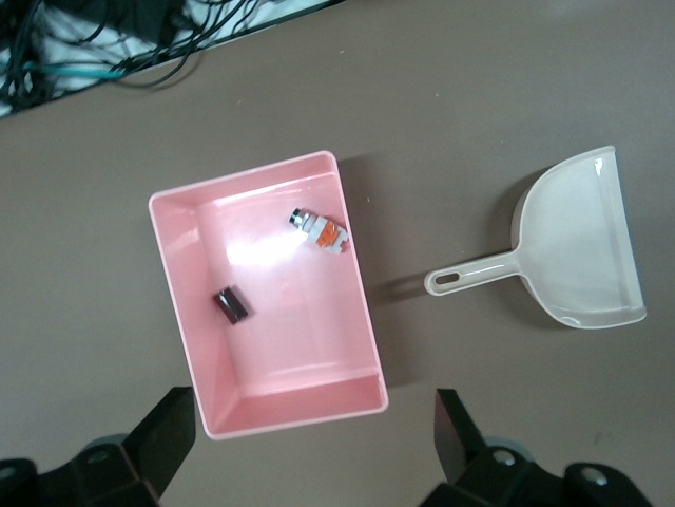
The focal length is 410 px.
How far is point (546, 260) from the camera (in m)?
0.560
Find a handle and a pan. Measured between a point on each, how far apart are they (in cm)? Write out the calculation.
Handle: at (460, 277), depth ≈ 56.8 cm
Pan: at (571, 256), depth ≈ 55.6 cm
Gap in the image plane ≈ 15.2 cm
Depth gap = 56.8 - 55.6 = 1.2 cm
Straight-line distance = sqrt(gap in the image plane^2 + depth gap^2) = sqrt(15.2^2 + 1.2^2) = 15.2 cm
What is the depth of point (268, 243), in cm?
59.9
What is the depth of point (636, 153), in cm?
54.3
